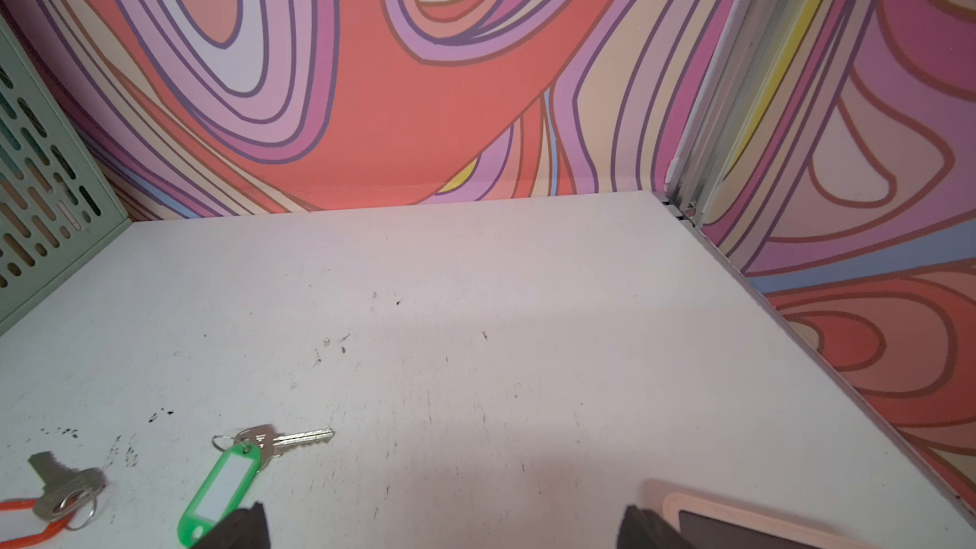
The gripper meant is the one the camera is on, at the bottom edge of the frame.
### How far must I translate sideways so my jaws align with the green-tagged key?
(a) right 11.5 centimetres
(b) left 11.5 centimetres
b

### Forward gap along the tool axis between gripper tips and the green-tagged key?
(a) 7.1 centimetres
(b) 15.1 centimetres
a

